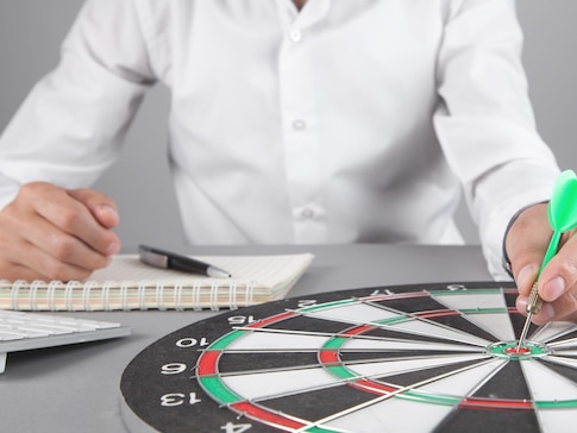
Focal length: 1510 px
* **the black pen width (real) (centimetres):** 1
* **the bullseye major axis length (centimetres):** 3
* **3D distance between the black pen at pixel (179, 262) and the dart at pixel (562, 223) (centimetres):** 34
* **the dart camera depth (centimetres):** 87
